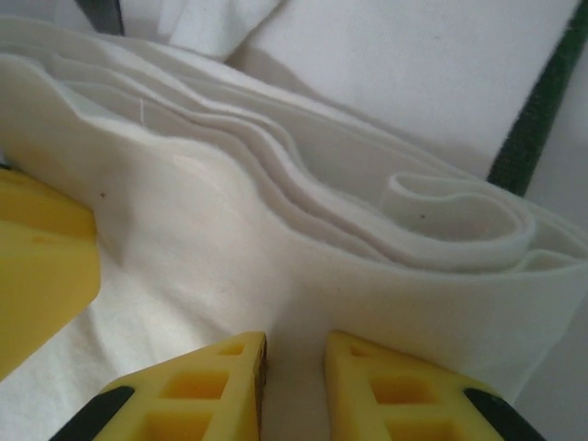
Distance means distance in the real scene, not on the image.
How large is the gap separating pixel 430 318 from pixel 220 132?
0.069 metres

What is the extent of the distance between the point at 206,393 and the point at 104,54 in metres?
0.107

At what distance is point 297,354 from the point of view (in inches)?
3.55

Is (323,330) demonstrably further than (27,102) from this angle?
No

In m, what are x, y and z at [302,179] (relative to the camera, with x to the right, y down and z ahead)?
(0.003, -0.010, 0.087)

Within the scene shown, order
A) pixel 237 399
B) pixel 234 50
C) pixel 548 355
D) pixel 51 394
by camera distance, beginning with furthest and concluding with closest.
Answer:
pixel 51 394
pixel 234 50
pixel 548 355
pixel 237 399

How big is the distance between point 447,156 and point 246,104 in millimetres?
55

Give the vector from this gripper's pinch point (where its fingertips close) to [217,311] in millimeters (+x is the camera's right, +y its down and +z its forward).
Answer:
(-22, -8, 7)

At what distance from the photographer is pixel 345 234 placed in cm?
8.1

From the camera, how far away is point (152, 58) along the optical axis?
0.112 meters

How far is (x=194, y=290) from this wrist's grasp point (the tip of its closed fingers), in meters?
0.033

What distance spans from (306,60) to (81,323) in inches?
4.34

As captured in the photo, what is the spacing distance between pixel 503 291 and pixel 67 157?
12.9 centimetres

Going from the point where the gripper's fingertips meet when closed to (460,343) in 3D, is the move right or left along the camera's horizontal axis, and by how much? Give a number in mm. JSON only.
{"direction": "right", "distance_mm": 32}

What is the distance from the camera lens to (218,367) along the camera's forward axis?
2.83 inches

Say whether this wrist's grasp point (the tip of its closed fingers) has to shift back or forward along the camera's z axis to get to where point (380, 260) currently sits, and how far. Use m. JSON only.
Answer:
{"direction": "back", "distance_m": 0.018}

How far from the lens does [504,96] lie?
0.085 meters

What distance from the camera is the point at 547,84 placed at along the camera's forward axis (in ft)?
0.273

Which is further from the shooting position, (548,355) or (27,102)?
(27,102)

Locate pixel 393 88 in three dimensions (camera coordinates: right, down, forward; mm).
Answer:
(26, -34, 92)

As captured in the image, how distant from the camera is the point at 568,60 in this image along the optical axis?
82 millimetres

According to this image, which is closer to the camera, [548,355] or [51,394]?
[548,355]

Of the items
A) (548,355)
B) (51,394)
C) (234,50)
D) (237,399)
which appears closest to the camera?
(237,399)

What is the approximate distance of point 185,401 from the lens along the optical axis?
0.197ft

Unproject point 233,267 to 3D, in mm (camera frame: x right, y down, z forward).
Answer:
(-16, 13, 98)

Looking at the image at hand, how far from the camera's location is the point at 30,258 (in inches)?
2.94

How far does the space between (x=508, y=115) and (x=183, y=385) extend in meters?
0.094
